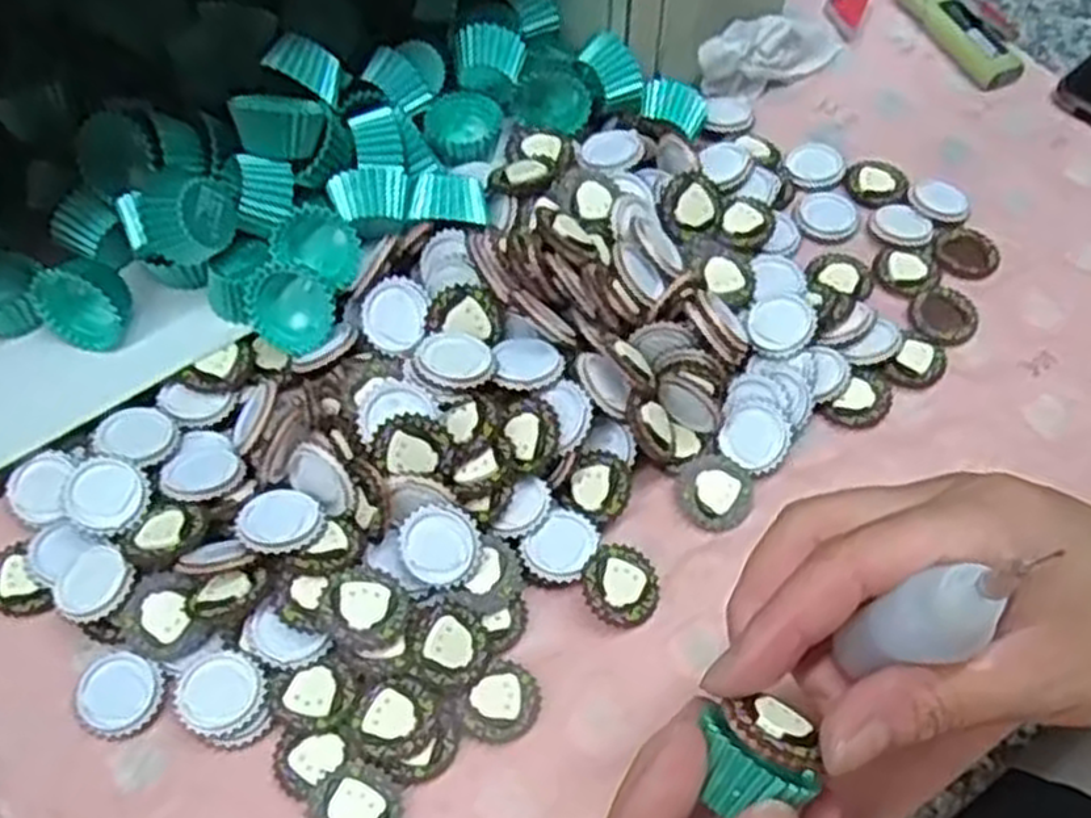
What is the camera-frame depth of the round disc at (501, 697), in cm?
33.5
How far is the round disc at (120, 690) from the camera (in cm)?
33.2
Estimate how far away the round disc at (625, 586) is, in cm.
35.2
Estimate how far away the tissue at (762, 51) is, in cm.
47.8
